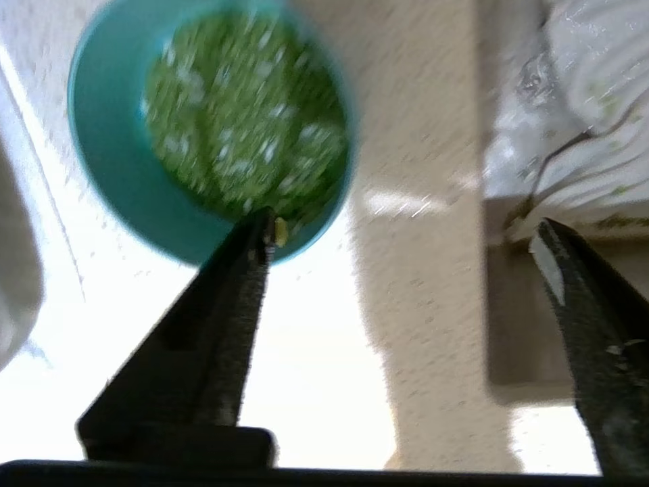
Order point (32, 422) and point (147, 116) by distance to the camera: which is closest?
point (147, 116)
Between the teal bowl seen at (108, 155) and point (599, 185), how far is it? Round it. Write numbers in words.
thirty-seven centimetres
Find the distance between the teal bowl seen at (108, 155) and the camera. Round it. Write numbers in words.
twenty centimetres
